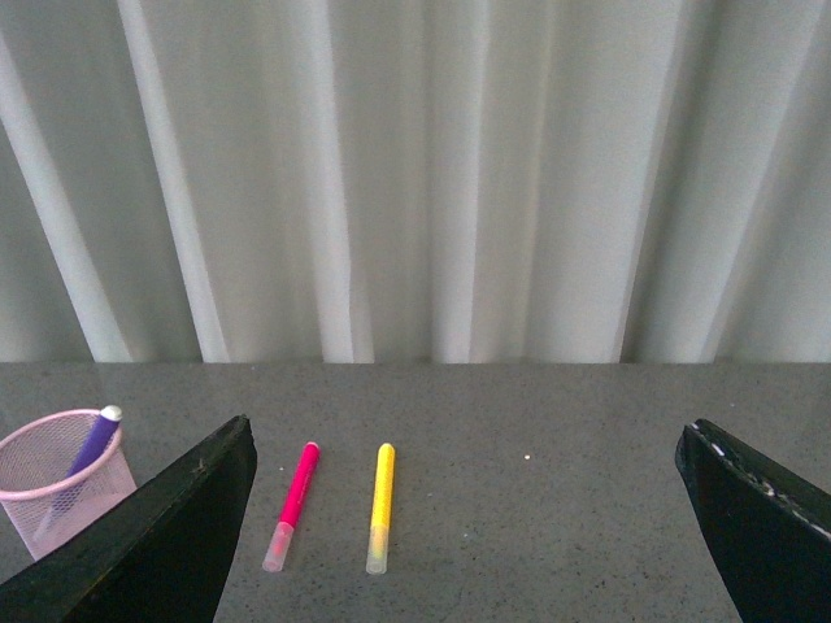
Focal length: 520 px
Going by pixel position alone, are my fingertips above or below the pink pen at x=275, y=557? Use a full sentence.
In the image, the fingertips are above the pink pen at x=275, y=557.
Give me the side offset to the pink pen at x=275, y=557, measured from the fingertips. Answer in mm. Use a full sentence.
The arm's lateral step to align the jaws with the pink pen is 118 mm to the left.
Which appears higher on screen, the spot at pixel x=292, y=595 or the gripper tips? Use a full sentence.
In the image, the gripper tips appear higher than the spot at pixel x=292, y=595.
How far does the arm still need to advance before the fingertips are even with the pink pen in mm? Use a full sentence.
The remaining forward travel before the fingers are even with the pink pen is 177 mm.
